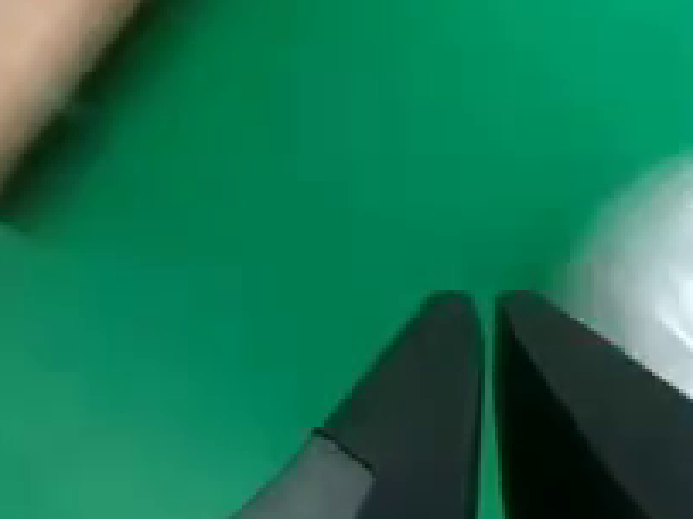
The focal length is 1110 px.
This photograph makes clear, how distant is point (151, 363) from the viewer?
12.73 inches

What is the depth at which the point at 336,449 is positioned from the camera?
2.89 inches

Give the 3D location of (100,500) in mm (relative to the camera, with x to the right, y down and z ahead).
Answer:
(-68, 66, 320)

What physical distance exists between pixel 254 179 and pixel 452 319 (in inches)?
9.17

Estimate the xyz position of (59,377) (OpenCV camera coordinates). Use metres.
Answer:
(-0.081, 0.033, 0.324)

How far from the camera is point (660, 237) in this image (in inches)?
8.02

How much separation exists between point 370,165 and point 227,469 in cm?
9.5

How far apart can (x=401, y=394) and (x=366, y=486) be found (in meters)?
0.014

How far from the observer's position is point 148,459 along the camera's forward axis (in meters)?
0.321

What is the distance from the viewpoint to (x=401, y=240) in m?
0.322

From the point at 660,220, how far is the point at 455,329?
120 millimetres

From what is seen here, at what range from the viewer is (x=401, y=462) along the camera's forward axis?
0.234 ft

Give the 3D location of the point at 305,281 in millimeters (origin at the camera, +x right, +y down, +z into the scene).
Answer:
(-11, 6, 323)

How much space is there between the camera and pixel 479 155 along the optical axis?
0.324 meters

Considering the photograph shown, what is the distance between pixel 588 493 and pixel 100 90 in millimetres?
274

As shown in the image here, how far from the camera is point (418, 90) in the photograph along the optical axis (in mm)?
327

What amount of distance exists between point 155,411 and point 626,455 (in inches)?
10.30

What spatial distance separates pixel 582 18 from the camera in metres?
0.326
